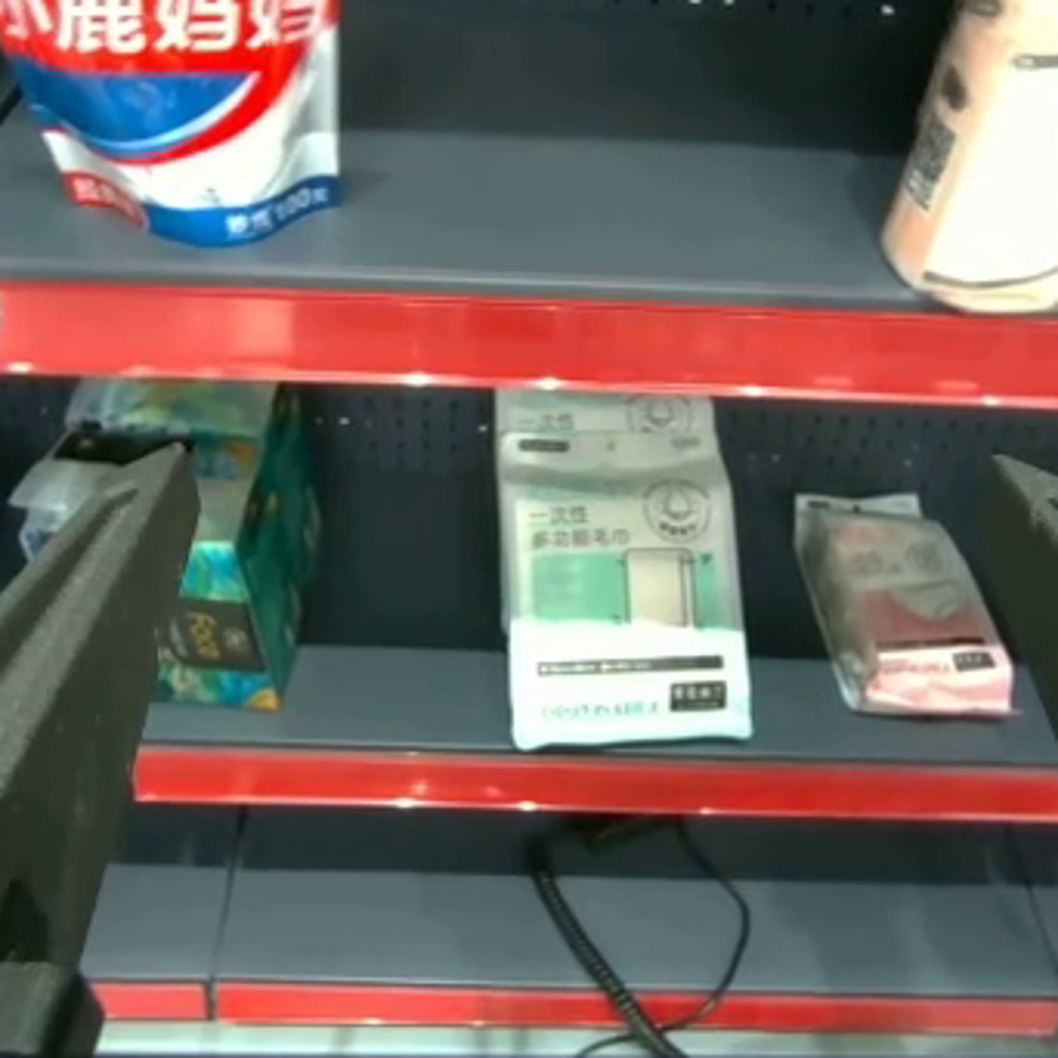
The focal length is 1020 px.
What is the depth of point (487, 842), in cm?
101.8
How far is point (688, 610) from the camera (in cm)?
71.9
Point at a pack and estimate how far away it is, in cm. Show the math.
Location: (168, 54)
Edges: (29, 103), (335, 103)
Span in pixels = 335 − 29 = 306 px
Physical span ≈ 12.6 cm
Distance from the camera = focal length × physical span ÷ span in pixels = 1020 × 12.6 ÷ 306 = 42.0 cm
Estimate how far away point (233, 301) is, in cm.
42.5
